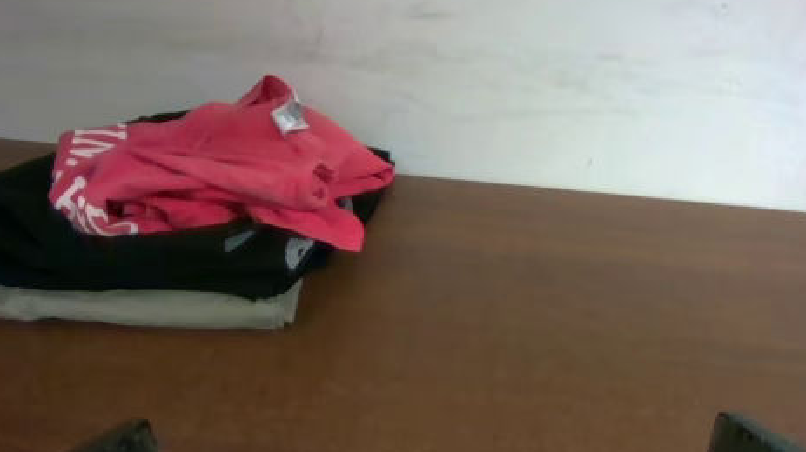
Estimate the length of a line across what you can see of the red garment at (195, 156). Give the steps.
Real span ≈ 27.0 cm
Endpoints: (58, 148), (390, 168)
Span in the image = √((390 - 58)² + (168 - 148)²) = 333 px
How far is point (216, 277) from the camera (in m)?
0.372
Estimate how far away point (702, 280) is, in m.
0.489
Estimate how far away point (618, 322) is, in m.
0.426
